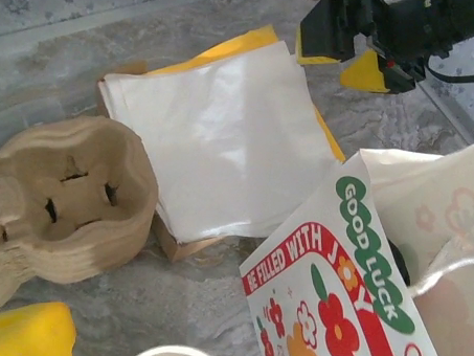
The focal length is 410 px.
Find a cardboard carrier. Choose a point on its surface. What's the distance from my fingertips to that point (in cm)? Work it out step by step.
Where the fingertips would meet: pixel (275, 323), depth ≈ 9.3 cm
Cardboard carrier: pixel (36, 212), depth ≈ 29.7 cm
Ahead = object depth - fingertip depth = 29.7 - 9.3 = 20.4 cm
Right of the fingertips ≈ -17.2 cm
Down from the fingertips ≈ -0.4 cm
Total distance = sqrt(ahead^2 + right^2 + down^2) = sqrt(20.4^2 + (-17.2)^2 + (-0.4)^2) = 26.7 cm
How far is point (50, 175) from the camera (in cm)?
32.7
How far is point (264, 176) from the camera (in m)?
0.44
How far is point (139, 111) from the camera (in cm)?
43.8
